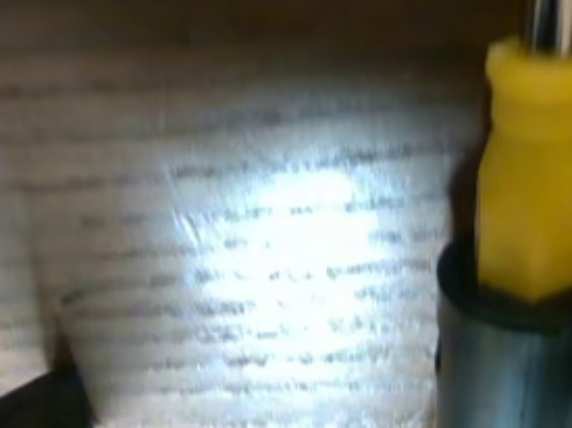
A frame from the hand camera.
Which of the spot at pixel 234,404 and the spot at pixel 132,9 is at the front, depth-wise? The spot at pixel 132,9 is in front.
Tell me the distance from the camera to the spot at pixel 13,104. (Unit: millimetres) Maybe 79 mm.
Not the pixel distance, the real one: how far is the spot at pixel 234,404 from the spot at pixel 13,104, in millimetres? I get 51 mm.
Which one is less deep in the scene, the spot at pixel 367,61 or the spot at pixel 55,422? The spot at pixel 367,61 is closer to the camera.
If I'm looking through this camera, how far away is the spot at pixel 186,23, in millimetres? 70 mm or so.
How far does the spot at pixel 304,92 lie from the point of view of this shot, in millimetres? I'd estimate 72 mm.
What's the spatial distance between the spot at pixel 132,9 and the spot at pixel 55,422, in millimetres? My estimate is 54 mm.
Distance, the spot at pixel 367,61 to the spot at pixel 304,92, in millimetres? About 8 mm, straight-line.
